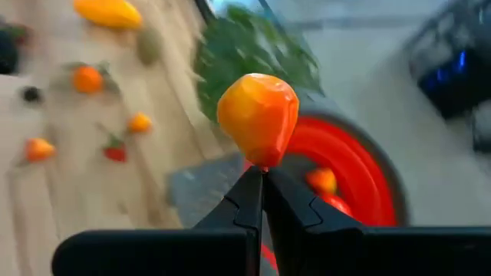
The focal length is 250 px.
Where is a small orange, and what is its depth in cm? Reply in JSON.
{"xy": [87, 77], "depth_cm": 41.2}
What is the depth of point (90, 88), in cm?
42.2
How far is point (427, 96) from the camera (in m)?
2.405
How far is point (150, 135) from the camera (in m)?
0.437
